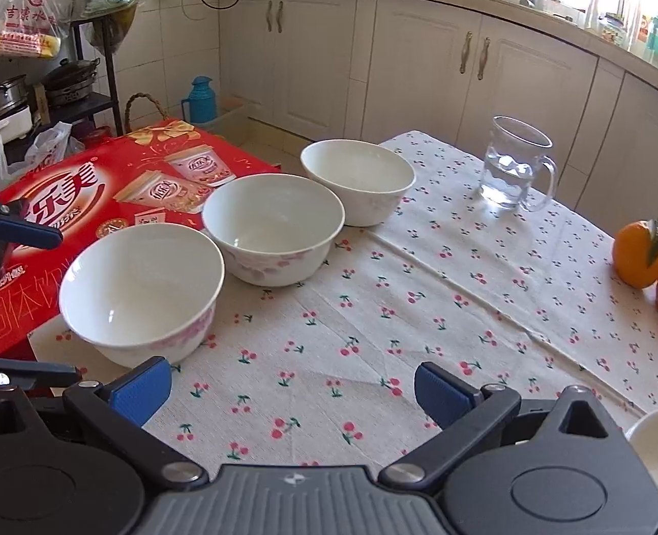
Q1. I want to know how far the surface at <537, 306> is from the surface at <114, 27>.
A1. 130.5 centimetres.

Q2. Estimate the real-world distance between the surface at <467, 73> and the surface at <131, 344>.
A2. 119.2 centimetres.

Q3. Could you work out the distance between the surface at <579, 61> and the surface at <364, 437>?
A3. 111.4 centimetres.

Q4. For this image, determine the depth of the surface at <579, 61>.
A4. 76.9 centimetres.

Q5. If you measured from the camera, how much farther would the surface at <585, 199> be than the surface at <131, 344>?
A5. 78.8 centimetres.

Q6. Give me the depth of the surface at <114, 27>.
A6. 88.2 centimetres.

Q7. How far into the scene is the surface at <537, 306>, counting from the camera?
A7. 31.3 centimetres.

